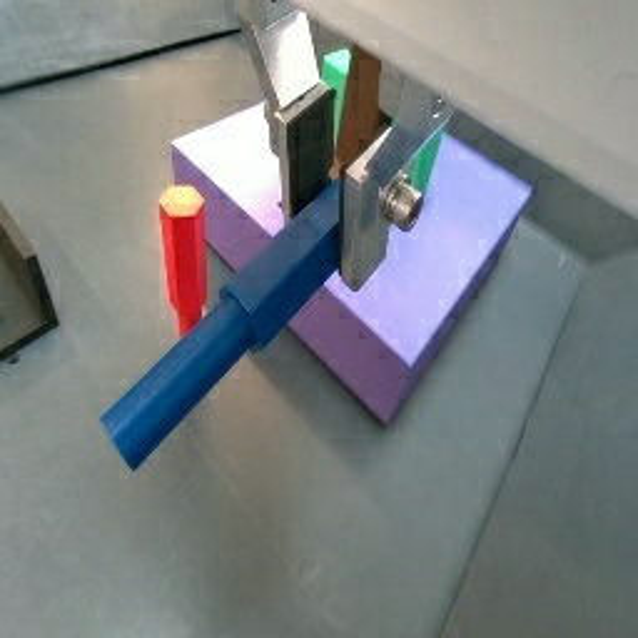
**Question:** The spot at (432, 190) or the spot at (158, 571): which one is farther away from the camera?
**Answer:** spot at (432, 190)

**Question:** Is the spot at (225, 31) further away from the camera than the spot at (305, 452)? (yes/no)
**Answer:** Yes

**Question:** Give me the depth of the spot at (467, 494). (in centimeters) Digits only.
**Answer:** 24.9

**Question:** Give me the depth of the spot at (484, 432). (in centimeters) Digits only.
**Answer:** 27.7

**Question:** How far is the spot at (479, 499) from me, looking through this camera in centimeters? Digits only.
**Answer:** 24.9

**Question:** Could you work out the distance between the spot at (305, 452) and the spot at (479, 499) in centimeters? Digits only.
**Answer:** 11.5

